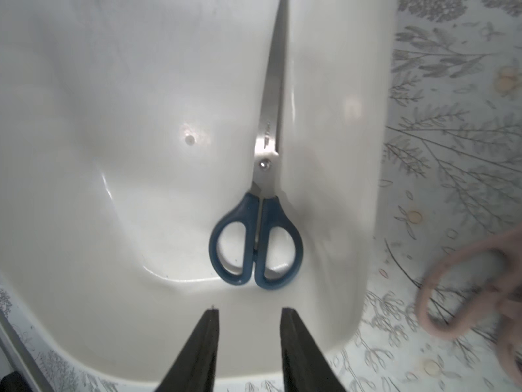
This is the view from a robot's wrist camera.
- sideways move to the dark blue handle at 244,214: 0.004 m left
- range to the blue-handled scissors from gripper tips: 0.066 m
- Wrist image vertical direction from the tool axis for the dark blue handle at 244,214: up
